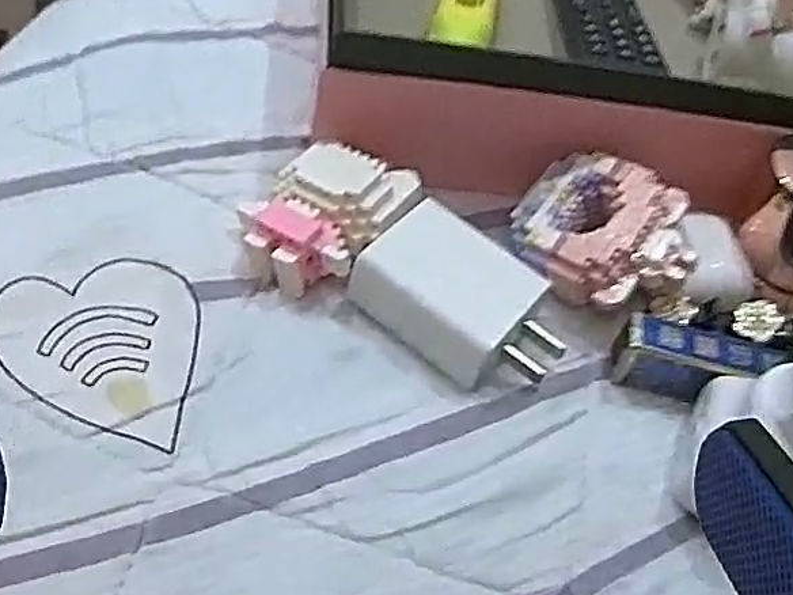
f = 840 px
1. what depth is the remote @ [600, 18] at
373 millimetres
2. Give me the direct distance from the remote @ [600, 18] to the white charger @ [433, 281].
190 millimetres
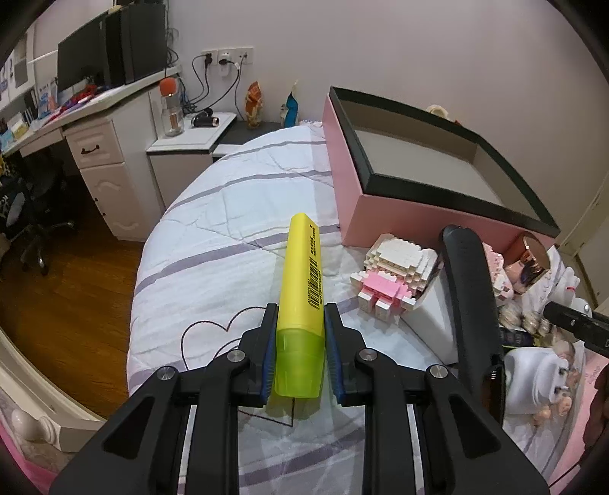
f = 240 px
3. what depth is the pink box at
242 millimetres
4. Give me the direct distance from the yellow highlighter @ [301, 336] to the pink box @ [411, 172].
234 millimetres
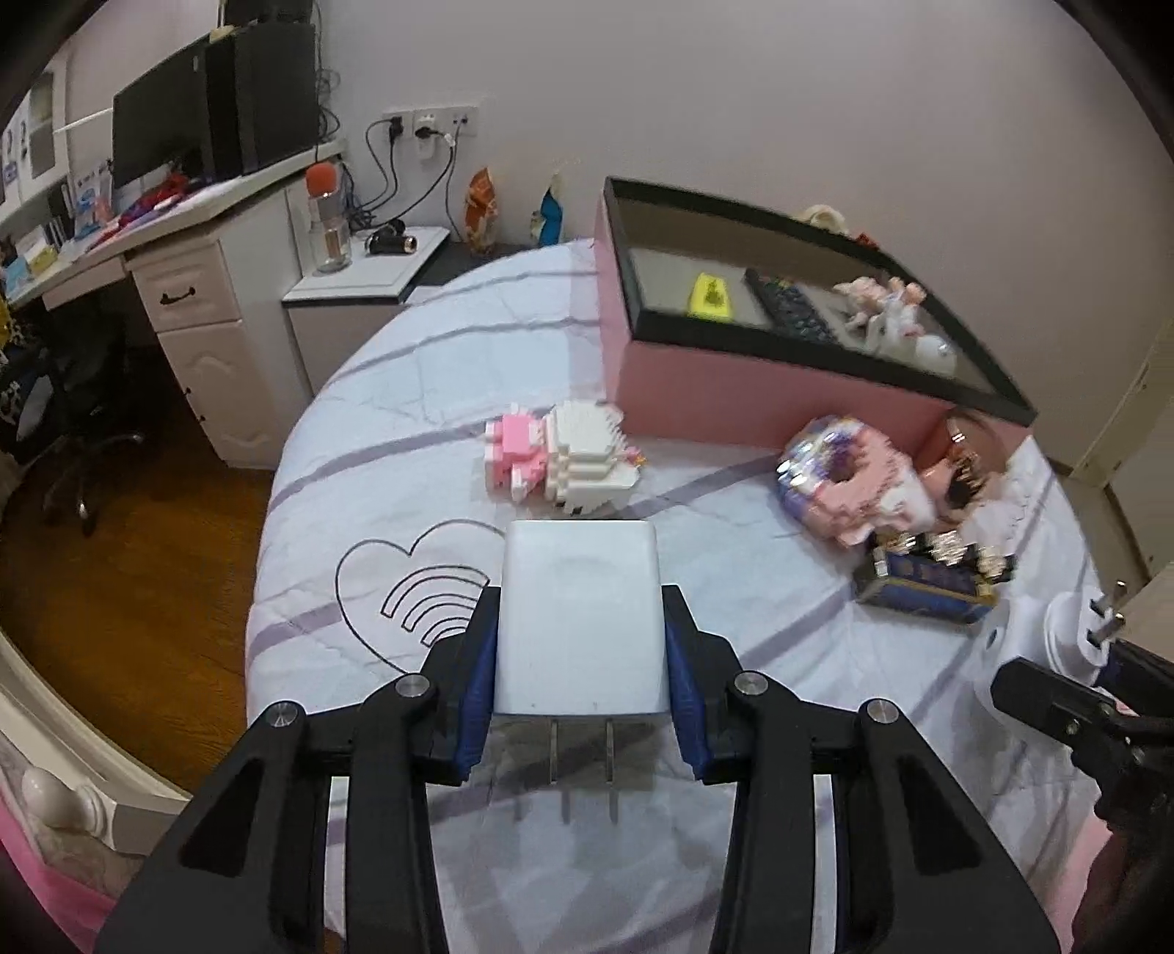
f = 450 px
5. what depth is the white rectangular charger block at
101 millimetres
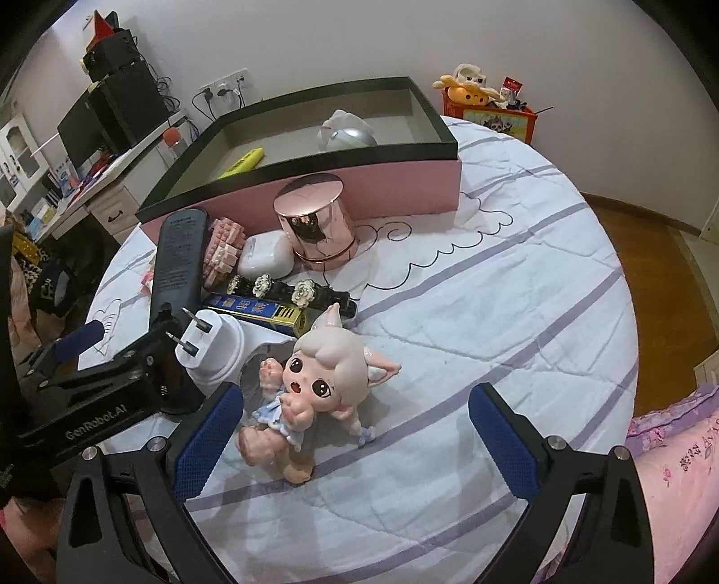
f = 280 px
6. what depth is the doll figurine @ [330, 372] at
108 millimetres
